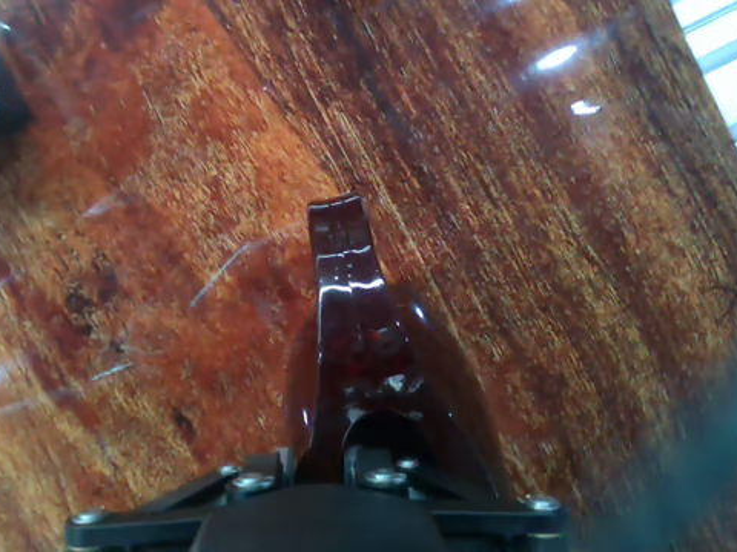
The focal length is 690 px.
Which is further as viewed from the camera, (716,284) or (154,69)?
(716,284)

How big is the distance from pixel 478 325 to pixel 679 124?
151mm

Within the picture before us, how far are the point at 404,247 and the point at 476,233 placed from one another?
4.0 cm

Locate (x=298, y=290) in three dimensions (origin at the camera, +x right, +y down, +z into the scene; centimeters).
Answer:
(-3.8, 0.8, 37.8)

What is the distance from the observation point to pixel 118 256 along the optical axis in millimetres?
372

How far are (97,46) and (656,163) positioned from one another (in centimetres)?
30.4

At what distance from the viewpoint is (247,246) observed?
1.230ft

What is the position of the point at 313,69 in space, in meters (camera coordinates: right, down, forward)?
(-0.029, -0.110, 0.368)

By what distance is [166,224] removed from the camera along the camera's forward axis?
372 millimetres

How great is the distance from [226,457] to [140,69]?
0.217 meters

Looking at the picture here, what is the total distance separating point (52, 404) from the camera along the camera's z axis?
37.8 cm

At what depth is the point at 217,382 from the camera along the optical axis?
1.251ft

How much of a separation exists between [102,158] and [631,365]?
0.309m

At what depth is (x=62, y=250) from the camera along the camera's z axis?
371 millimetres

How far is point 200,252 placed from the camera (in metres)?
0.374

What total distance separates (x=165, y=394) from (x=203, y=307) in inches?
2.11

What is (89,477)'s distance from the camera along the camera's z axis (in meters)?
0.383

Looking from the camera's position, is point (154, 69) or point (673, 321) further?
point (673, 321)

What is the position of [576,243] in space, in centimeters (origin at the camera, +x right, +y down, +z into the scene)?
(11.2, -1.8, 38.3)

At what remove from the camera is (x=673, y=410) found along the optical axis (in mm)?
393
